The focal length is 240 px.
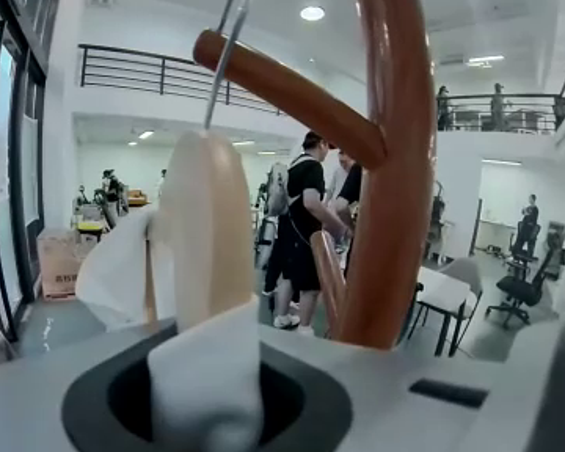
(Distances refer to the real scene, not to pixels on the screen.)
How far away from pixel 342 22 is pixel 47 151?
6.53 meters

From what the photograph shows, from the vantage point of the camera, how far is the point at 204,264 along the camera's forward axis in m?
0.07

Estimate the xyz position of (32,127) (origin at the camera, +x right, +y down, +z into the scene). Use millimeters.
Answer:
(-2651, -1081, 1497)

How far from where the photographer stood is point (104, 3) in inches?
93.48

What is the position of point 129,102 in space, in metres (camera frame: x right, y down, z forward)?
(-2.613, -2.252, 3.292)

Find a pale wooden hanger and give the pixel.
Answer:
(207, 222)

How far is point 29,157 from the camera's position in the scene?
1483 millimetres

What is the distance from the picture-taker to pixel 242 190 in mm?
76

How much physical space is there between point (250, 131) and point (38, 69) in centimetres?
448.4

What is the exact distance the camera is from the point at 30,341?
3.550ft

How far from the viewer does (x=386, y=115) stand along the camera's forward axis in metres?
0.10

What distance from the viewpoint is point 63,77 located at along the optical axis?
1771mm

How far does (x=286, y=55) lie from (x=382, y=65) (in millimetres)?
6727

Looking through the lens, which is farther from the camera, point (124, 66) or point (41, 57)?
point (124, 66)

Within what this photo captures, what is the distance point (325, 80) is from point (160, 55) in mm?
4787

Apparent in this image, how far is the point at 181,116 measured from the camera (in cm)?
411.5

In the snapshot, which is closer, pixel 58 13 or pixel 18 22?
pixel 18 22
